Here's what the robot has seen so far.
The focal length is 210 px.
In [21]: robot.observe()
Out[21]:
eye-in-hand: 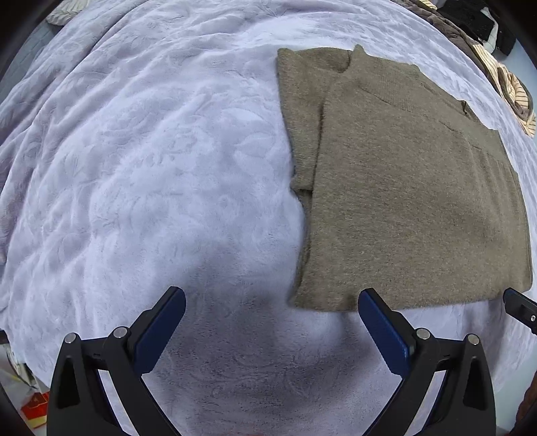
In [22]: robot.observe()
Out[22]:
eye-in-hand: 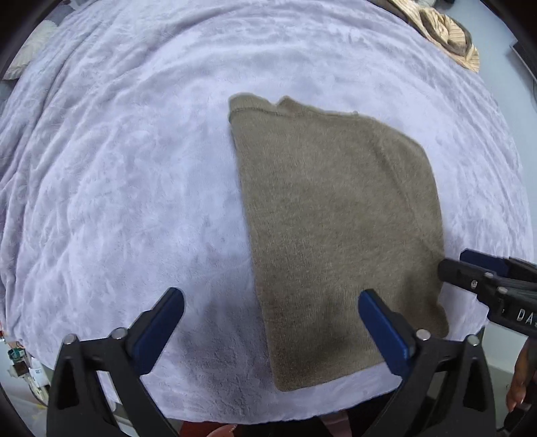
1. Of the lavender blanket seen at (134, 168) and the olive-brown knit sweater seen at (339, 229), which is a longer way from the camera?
the lavender blanket
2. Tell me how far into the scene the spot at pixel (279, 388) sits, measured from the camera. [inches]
5.6in
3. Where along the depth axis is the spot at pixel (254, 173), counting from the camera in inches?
6.3in
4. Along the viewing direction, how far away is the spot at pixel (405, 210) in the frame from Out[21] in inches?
5.5in
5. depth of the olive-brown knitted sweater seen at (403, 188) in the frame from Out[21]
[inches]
5.5in
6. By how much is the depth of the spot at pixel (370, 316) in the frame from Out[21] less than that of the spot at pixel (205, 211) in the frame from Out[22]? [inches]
3.7in
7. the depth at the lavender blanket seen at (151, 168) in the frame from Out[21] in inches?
5.8in
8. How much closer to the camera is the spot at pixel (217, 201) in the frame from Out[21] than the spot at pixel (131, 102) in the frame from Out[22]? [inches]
1.9in
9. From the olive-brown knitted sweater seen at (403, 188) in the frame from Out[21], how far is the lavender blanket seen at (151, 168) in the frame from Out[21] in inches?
8.1in
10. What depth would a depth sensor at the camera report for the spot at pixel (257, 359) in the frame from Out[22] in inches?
6.6in
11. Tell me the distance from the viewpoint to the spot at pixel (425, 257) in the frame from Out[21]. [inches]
5.3in
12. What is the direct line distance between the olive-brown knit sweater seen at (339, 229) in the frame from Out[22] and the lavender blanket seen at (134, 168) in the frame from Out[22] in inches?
8.5in
